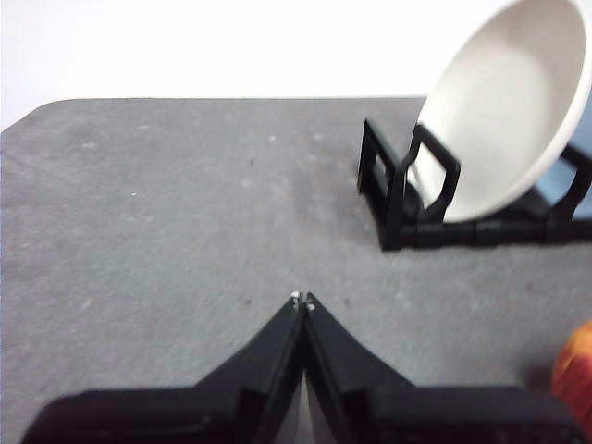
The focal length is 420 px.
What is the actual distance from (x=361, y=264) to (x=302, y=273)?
0.167 ft

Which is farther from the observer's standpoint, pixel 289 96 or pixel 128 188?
pixel 289 96

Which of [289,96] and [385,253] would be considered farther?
[289,96]

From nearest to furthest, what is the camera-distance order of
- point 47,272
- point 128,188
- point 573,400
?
point 573,400, point 47,272, point 128,188

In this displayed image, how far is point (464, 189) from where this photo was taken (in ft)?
1.281

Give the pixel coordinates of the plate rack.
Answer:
[407, 198]

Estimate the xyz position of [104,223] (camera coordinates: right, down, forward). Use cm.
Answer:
(-18.3, 0.1, 39.0)

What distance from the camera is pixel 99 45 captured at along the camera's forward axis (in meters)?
0.690

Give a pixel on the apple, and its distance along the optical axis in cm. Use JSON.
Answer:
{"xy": [575, 374], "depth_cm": 20.3}

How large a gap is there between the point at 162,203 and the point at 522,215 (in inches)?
13.72

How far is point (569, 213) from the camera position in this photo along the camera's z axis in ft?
1.217

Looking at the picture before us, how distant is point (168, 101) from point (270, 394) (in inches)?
28.54

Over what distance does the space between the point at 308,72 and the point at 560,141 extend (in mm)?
528

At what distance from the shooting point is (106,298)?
12.03 inches

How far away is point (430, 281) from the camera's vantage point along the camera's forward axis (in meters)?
0.335

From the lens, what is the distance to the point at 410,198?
1.313 feet

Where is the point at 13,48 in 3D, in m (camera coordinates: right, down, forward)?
(-0.466, -0.281, 0.675)

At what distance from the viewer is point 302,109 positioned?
70.5 centimetres

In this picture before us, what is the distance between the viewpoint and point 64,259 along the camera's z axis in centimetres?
34.2
